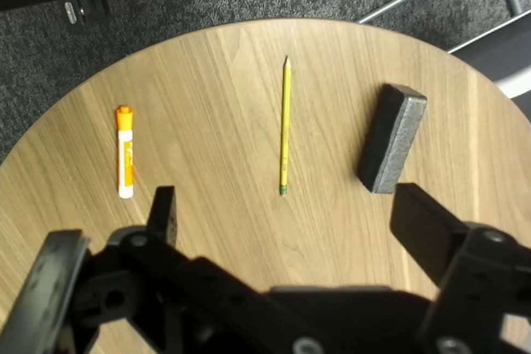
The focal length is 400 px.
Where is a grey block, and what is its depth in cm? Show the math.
Location: (402, 102)
Edges: (369, 190), (407, 87)
Apparent size = √((407 - 369)² + (190 - 87)²) = 110 px
Real size ≈ 13.2 cm
Depth = focal length × real size / apparent size = 400 × 13.2 / 110 = 48.0 cm
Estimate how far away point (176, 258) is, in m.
0.103
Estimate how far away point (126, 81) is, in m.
0.472
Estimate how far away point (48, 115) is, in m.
0.488
